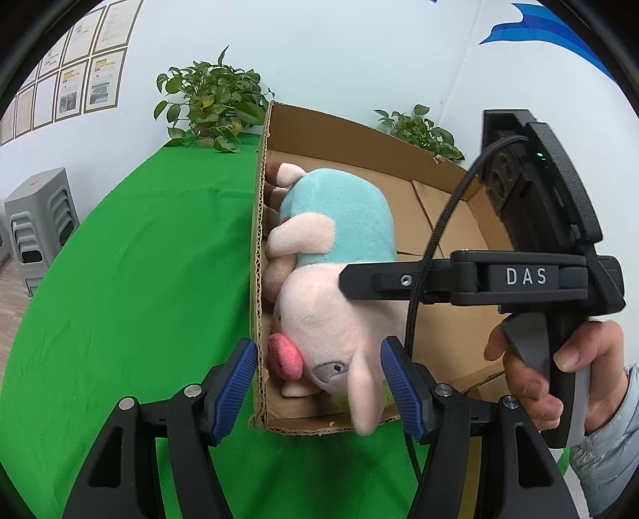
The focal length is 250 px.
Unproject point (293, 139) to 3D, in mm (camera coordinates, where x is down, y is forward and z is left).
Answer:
(-158, 257, 35)

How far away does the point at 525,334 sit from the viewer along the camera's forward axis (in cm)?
7.8

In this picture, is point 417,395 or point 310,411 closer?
point 417,395

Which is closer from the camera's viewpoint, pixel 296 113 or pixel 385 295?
pixel 385 295

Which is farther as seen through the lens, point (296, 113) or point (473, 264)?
point (296, 113)

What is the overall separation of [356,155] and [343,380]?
27.1cm

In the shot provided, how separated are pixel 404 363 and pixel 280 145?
267 millimetres

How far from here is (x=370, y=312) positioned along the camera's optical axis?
127 mm

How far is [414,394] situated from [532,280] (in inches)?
2.51

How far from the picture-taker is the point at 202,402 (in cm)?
6.5

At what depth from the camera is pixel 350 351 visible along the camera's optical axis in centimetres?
11.9

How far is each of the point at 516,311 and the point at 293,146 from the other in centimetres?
27.6

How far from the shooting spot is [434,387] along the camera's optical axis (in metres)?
0.071

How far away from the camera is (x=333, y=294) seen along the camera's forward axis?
12.3 cm

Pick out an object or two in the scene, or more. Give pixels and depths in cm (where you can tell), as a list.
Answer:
- teal shirt (340,256): 14.1 cm
- open cardboard box (360,140): 27.0 cm
- green tablecloth (140,280)

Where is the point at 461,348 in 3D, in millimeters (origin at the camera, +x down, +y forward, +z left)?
(81, 227, -150)

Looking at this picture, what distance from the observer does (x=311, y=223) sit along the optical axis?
14.1cm

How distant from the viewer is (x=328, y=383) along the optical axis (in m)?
0.123
